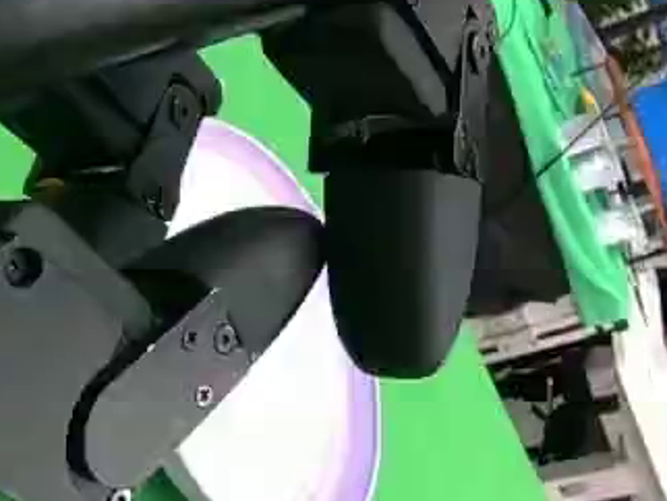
Operator: Need the farther of the surface at (x=624, y=377) and the surface at (x=336, y=470) from the camera.
Robot: the surface at (x=624, y=377)
Operator: Work out how far the plate near (x=303, y=483) is from the surface at (x=655, y=201).
Robot: about 89 centimeters
Operator: What is the depth value of the plate near (x=303, y=483)?
Robot: about 38 centimeters
Operator: How much distance separates the camera from the surface at (x=641, y=394)?
Robot: about 126 centimeters
